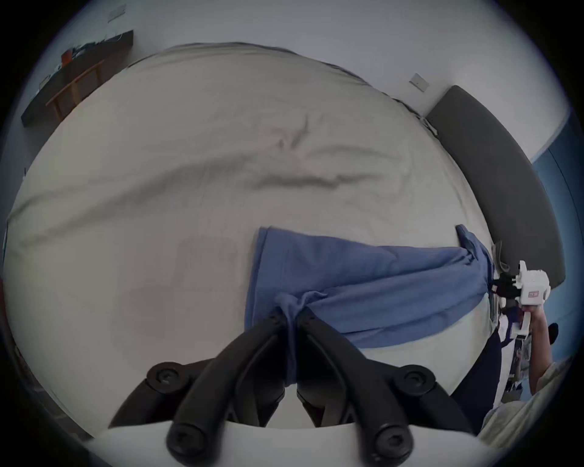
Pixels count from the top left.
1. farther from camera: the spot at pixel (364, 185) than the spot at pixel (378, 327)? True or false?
True.
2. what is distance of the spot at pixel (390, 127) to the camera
Around 42.2 cm.
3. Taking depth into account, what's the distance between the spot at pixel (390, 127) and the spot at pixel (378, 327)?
Around 55.8 cm.
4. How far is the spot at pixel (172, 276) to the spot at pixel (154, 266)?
Around 1.9 cm.
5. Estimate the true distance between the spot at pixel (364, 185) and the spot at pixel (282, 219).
Around 14.3 cm.
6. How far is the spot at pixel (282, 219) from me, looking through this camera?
Around 16.7 cm.
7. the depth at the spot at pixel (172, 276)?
Around 11.7 cm.
